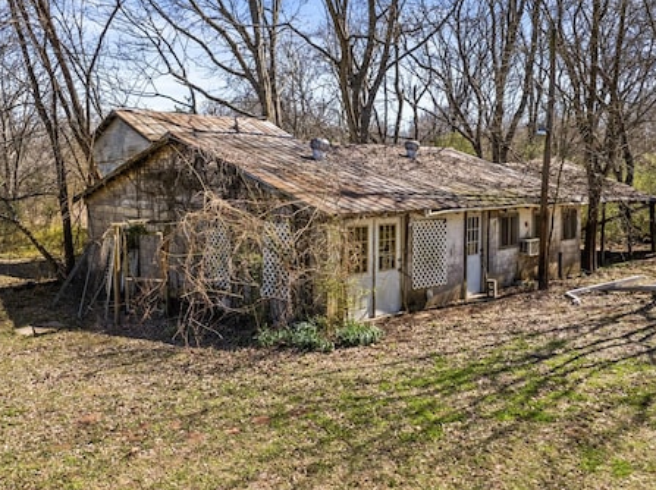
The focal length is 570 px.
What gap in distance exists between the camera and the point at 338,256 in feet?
30.9

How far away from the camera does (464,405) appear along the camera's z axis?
664 cm

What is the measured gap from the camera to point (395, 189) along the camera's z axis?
37.3ft

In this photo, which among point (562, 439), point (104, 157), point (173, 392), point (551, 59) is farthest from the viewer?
point (104, 157)

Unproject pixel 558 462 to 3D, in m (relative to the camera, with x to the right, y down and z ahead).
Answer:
(2.12, 2.00, 5.28)

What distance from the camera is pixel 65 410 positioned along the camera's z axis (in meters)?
7.05

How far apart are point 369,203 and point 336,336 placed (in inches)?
94.4

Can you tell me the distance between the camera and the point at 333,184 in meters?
10.7

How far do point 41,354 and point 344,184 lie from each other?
19.0ft

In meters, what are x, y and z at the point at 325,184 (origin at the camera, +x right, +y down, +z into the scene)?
(-0.04, -1.14, 10.55)

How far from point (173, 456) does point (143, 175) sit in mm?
7727

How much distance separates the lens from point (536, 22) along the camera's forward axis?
15804mm

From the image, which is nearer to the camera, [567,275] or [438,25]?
[567,275]

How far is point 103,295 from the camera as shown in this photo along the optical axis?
13.2 m

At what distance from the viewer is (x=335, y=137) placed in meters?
29.0

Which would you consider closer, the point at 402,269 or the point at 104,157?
the point at 402,269

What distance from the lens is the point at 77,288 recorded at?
15029mm

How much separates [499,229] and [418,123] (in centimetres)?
1781

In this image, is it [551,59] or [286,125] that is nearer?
[551,59]

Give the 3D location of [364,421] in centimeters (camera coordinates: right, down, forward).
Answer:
(41, 192, 637)

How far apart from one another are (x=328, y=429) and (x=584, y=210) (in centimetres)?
1553

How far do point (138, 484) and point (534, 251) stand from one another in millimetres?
11290

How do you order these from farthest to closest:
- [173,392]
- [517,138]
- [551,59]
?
[517,138] > [551,59] > [173,392]
